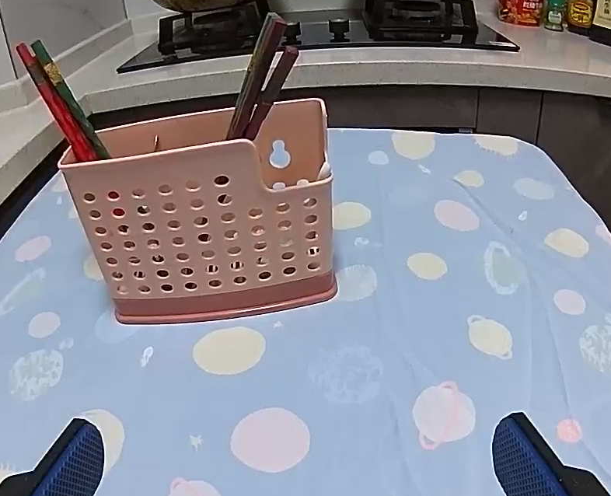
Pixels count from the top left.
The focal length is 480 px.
| sensor-to-spot at pixel 66,360 distance | 13.3 in |
| the spot at pixel 9,191 distance from the spot at pixel 509,108 | 31.1 in |
| more distant: the spot at pixel 379,204 or the spot at pixel 567,360 | The spot at pixel 379,204 |
| depth reading for the spot at pixel 398,198 | 19.0 in |
